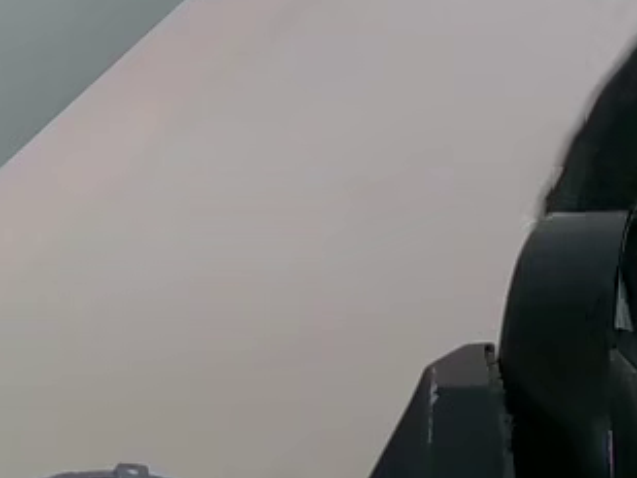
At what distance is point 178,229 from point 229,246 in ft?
0.15

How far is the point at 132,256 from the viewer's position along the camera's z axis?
1.404ft

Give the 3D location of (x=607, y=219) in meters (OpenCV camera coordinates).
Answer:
(0.042, -0.003, 0.113)

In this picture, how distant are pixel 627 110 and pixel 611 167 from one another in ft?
0.04

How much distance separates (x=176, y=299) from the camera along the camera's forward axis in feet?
1.24

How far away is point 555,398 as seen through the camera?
0.08 meters

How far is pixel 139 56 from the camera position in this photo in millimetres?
684

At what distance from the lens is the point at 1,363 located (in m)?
0.41

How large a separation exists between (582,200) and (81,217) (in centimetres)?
39.0

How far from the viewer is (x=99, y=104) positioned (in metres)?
0.64

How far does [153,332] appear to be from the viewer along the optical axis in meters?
0.37

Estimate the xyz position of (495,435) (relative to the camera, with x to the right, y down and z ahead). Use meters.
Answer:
(0.017, 0.019, 0.075)

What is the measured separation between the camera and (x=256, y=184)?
41.8 centimetres

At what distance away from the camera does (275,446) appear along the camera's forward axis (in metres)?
0.28

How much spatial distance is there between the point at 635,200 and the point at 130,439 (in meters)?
0.23

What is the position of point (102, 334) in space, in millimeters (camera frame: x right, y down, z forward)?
(-97, 45, 386)
